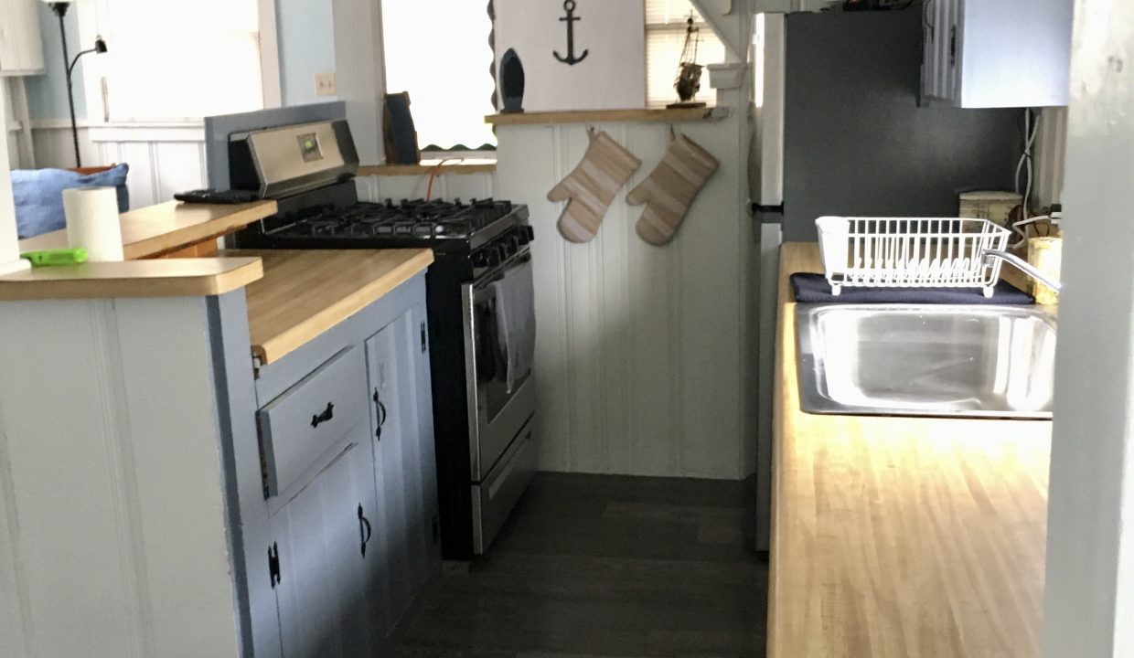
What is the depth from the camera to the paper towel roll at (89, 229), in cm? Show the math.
Opposite edges: (93, 188), (93, 262)
True size parallel to the image plane ≈ 13.6 cm
Size in the image = 262 − 188 = 74 px
Focal length ≈ 1140 px
Depth = focal length × true size ÷ size in the image = 1140 × 13.6 ÷ 74 = 209.5 cm
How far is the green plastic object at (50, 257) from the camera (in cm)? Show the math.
Opposite edges: (22, 257), (87, 253)
True size parallel to the image plane ≈ 11.6 cm
Size in the image = √((87 − 22)² + (257 − 253)²) = 65 px
Depth = focal length × true size ÷ size in the image = 1140 × 11.6 ÷ 65 = 203.4 cm
